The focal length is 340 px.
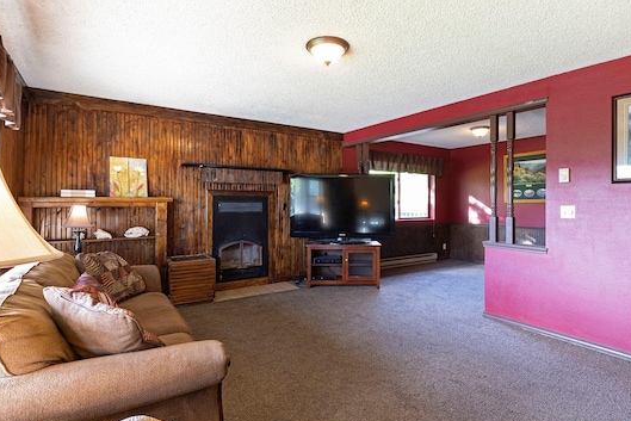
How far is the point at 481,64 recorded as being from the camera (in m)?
2.88

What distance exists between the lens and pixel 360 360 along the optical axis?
8.86ft

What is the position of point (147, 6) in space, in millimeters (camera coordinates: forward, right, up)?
(2100, -1030, 1257)

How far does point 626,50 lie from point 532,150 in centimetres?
379

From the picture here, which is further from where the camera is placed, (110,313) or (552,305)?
(552,305)

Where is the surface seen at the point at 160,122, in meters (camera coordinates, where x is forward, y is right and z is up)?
(4.52, -2.02, 1.16)

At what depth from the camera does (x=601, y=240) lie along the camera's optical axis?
2.81 m

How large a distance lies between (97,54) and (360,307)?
3584mm

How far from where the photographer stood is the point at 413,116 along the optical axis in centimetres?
464

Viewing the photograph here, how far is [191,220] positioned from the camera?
15.5 feet

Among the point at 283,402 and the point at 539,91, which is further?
the point at 539,91

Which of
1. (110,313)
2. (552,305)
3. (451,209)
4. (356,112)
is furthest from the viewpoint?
(451,209)

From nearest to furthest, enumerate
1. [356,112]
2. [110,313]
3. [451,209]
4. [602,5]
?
[110,313] < [602,5] < [356,112] < [451,209]

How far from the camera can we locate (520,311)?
134 inches

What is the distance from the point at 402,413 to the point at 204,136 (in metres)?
4.10

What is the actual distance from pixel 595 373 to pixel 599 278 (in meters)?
0.82

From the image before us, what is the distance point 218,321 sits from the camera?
3.66 metres

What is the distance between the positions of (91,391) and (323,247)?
3.99 metres

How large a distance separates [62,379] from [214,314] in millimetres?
2740

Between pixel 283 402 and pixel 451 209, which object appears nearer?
pixel 283 402

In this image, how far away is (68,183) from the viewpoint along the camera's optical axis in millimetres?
4048

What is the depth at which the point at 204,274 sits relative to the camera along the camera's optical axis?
172 inches

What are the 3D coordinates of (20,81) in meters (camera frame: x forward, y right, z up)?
(3.52, -2.96, 1.30)
